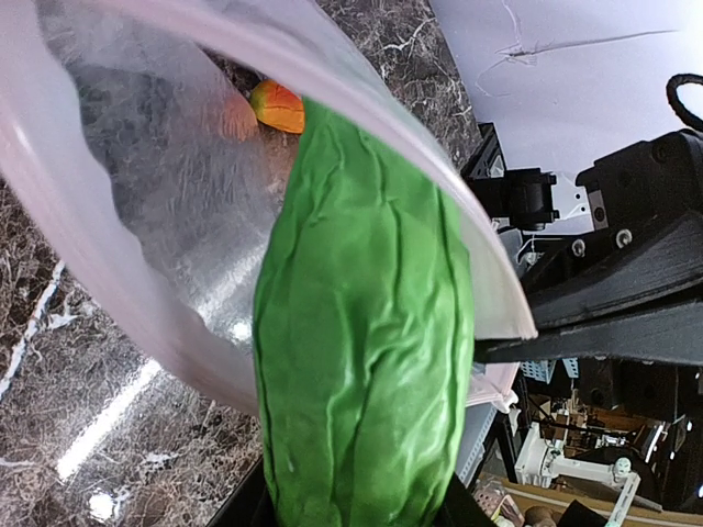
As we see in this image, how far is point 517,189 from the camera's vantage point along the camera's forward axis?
0.469 meters

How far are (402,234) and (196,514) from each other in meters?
0.311

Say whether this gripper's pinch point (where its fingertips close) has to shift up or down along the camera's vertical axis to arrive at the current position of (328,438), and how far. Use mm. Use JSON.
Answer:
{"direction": "up", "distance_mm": 26}

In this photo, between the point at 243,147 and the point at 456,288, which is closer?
the point at 456,288

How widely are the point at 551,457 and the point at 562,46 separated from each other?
97.3 cm

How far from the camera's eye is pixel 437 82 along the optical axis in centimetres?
50.8

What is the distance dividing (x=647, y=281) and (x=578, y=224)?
74.7 centimetres

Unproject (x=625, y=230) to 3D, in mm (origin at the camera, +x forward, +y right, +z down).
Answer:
(94, 89, -11)

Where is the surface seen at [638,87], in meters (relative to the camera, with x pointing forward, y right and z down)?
(0.451, 0.505, -0.302)

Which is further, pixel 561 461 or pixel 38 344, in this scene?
pixel 561 461

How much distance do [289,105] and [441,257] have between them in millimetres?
242

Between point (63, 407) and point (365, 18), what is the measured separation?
0.481 metres

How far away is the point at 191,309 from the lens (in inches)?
9.81

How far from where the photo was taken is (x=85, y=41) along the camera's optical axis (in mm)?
180

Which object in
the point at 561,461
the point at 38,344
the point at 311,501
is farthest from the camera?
the point at 561,461

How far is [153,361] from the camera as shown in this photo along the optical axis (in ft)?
0.765

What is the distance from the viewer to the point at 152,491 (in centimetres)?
22.3

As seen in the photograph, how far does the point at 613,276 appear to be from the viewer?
76 mm

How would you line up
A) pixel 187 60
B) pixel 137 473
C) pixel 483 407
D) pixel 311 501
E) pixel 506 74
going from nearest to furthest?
pixel 311 501 → pixel 137 473 → pixel 187 60 → pixel 506 74 → pixel 483 407

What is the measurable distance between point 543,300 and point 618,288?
0.022 metres

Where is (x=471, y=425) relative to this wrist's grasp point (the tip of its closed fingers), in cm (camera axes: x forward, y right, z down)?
(53.8, 23.9, 24.4)

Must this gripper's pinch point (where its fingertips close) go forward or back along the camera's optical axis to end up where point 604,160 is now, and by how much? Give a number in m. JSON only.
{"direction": "forward", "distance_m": 0.024}

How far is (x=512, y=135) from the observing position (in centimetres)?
67.0

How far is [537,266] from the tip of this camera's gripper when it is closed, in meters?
0.086

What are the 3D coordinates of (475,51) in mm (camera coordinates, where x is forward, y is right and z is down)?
(584, 243, -391)

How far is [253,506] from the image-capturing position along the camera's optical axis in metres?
0.065

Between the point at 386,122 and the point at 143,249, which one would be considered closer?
the point at 386,122
